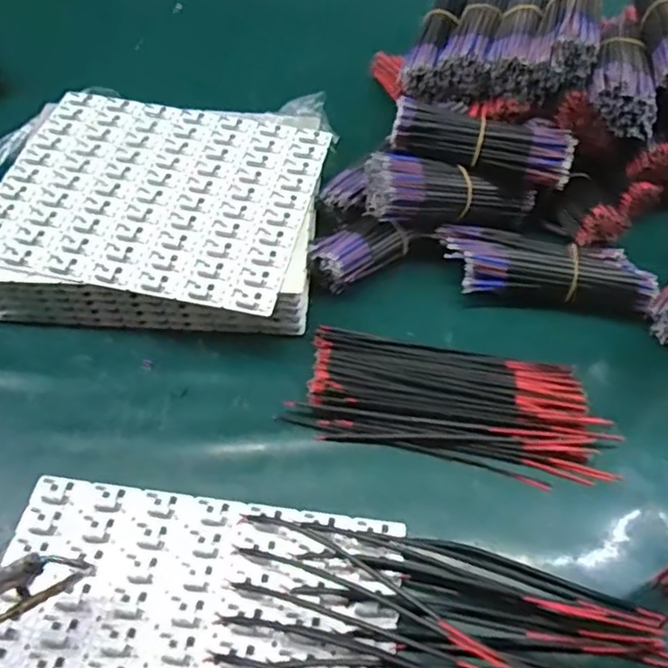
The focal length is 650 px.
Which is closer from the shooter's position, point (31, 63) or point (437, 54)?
point (437, 54)

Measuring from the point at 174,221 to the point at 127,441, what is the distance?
16.6 centimetres

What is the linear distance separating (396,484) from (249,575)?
109 millimetres

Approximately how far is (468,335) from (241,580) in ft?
0.784

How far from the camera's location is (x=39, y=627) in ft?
1.296

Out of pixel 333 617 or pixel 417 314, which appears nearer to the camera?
pixel 333 617

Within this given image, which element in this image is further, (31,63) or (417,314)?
(31,63)

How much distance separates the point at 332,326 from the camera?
51.0 centimetres

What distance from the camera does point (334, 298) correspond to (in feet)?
1.736

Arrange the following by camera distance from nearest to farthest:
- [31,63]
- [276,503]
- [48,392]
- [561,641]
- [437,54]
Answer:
[561,641] < [276,503] < [48,392] < [437,54] < [31,63]

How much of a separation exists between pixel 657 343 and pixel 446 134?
23.4 centimetres

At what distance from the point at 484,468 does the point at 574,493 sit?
0.202 feet

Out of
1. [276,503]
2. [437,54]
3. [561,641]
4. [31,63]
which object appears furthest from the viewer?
[31,63]

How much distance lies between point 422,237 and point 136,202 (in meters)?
0.228

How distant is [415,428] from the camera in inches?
18.11

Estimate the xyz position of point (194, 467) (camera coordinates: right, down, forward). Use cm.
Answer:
(-9.3, 8.9, 45.0)

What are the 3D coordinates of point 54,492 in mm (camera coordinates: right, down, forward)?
(-180, 101, 440)

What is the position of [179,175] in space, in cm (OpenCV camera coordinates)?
(-12.4, -12.9, 52.9)

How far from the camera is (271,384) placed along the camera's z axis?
48.6 cm

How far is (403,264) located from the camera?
21.04 inches

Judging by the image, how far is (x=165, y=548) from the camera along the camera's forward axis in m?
0.422

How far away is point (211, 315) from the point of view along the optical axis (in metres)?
0.503

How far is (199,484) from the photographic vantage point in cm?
44.2
